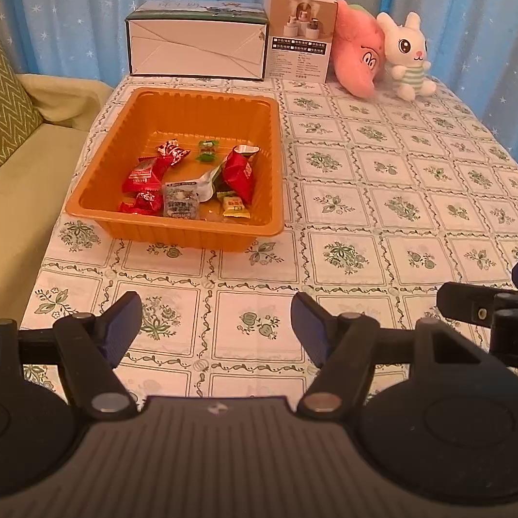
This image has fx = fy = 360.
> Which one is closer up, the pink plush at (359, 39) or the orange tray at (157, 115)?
orange tray
